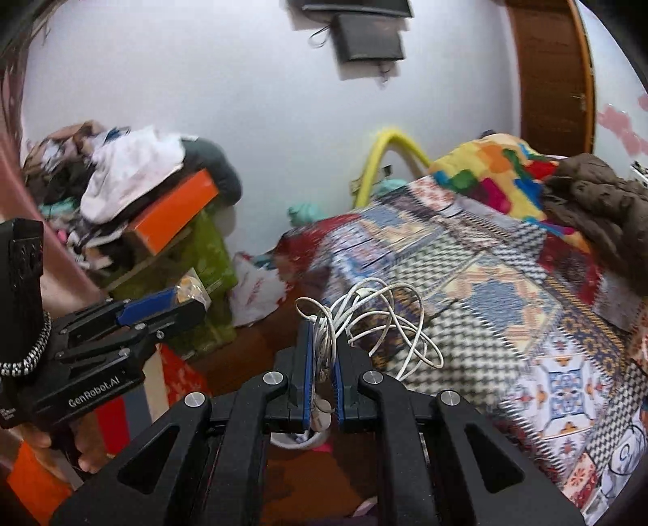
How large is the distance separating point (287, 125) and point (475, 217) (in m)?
0.903

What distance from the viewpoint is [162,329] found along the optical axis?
5.00 inches

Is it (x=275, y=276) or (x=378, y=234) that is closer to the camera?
(x=378, y=234)

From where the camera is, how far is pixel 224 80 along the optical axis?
31.56 inches

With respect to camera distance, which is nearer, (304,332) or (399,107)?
(304,332)

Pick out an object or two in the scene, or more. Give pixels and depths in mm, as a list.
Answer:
- white shopping bag (255, 289): 1049 mm
- orange box (174, 211): 560 mm
- patchwork cover (506, 300): 380 mm

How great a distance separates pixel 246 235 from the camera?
125.7cm

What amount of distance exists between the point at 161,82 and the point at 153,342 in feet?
3.700

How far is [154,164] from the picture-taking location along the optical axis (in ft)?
1.848

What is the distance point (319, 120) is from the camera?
1090mm

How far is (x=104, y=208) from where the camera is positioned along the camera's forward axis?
1.626 ft

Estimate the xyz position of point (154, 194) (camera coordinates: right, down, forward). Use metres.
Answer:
(-0.479, -0.218, 0.609)

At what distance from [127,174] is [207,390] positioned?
2.689 feet

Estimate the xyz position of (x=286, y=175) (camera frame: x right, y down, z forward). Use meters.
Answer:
(-0.146, -0.457, 1.185)

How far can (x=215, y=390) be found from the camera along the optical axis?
2.874 ft

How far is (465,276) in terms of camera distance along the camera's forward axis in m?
0.457

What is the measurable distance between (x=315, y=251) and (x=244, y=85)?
0.860 m

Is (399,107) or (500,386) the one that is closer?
(500,386)
